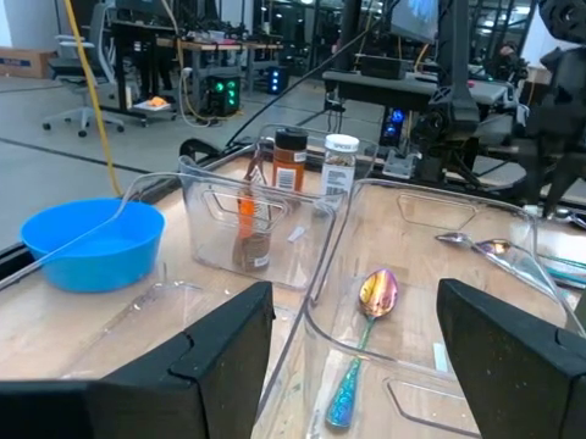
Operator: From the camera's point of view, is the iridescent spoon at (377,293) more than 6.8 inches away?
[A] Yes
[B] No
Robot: [A] Yes
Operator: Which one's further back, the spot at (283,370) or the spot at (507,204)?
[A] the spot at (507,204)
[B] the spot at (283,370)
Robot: [A] the spot at (507,204)
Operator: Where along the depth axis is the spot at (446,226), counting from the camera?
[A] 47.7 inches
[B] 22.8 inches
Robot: [B] 22.8 inches
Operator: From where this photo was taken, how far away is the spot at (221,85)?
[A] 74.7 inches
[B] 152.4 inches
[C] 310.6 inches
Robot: [B] 152.4 inches
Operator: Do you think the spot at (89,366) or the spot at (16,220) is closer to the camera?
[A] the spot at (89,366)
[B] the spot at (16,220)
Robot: [A] the spot at (89,366)
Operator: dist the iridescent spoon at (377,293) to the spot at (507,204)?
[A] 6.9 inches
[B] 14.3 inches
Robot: [B] 14.3 inches
